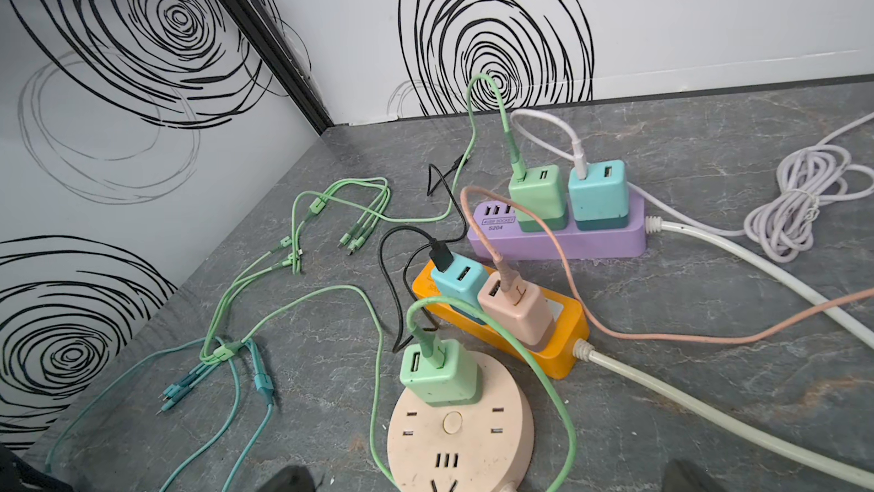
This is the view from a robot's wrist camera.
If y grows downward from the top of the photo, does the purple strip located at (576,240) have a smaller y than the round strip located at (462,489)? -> yes
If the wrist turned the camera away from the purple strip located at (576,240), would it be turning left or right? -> left
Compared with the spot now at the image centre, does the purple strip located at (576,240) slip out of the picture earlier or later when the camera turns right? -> later
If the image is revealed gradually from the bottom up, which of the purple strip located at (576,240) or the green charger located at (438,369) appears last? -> the purple strip
